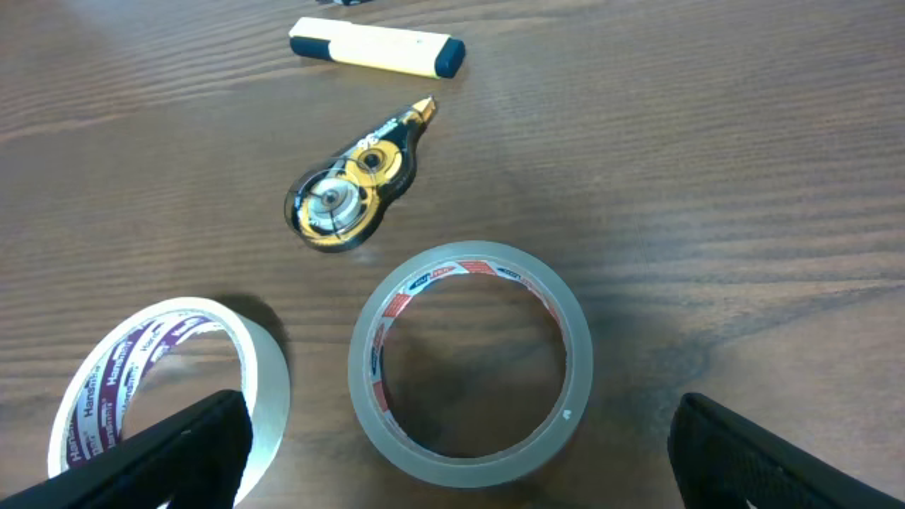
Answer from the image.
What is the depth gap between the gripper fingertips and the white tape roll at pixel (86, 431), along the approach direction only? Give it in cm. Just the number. 6.7
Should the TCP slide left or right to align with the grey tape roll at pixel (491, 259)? right
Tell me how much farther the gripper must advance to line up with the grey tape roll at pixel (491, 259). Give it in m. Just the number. 0.100
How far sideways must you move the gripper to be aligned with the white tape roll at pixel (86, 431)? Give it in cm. left by 15.4
